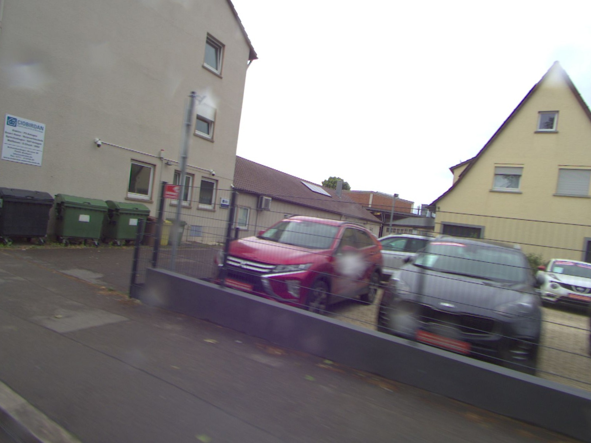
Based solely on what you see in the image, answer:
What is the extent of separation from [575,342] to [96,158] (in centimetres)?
1370

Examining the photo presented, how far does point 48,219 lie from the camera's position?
9.98m

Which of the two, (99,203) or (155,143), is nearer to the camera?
(99,203)

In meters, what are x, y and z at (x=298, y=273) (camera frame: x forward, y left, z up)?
(5.23, -0.03, -0.72)

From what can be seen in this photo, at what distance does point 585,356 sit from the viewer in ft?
19.9

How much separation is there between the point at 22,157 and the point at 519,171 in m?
20.3

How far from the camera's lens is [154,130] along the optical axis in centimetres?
1392

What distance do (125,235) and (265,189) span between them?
43.3 ft

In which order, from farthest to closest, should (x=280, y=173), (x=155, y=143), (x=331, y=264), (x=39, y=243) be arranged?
1. (x=280, y=173)
2. (x=155, y=143)
3. (x=39, y=243)
4. (x=331, y=264)

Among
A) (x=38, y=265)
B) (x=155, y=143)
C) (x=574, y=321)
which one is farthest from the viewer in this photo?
(x=155, y=143)

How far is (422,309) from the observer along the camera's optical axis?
4.24m

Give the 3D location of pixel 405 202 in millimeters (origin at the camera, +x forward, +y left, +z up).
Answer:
(63463, -18833, 3046)

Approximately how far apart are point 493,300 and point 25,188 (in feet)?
39.5

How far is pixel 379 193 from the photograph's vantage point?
6576cm

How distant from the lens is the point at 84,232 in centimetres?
1082

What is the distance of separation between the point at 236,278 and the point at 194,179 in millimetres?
11373

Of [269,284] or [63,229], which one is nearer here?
[269,284]

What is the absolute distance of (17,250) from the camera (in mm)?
9047

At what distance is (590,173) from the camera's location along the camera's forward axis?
1677cm

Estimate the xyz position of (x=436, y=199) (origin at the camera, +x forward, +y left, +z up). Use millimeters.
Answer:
(19647, -7448, 1090)

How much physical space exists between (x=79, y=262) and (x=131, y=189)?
23.9ft

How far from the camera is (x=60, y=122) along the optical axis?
11.0m

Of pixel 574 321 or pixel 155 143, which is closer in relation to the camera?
pixel 574 321
